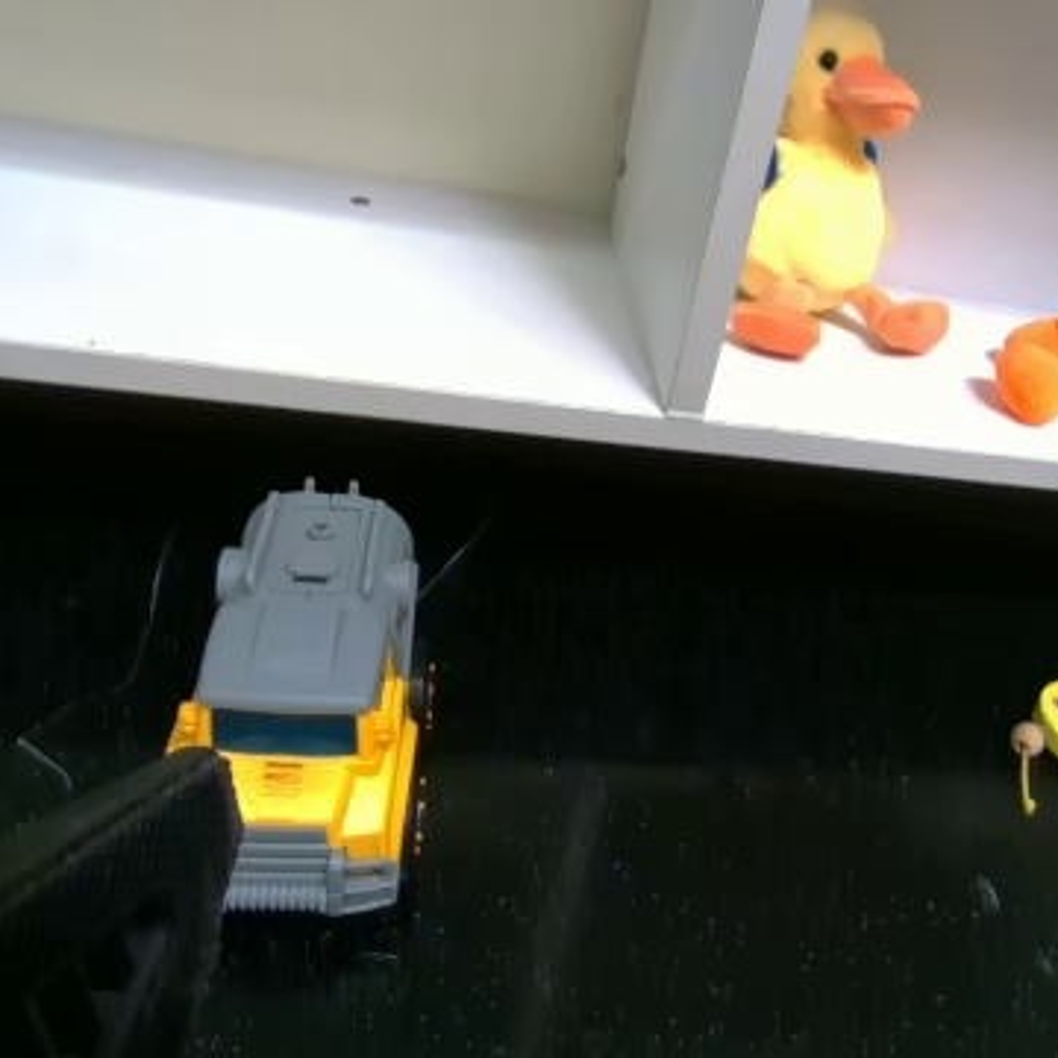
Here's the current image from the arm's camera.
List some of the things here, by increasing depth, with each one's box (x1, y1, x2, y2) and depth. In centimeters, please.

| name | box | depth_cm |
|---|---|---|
| yellow gray toy truck | [168, 479, 426, 917] | 21.3 |
| yellow duck plush toy | [732, 12, 949, 359] | 35.7 |

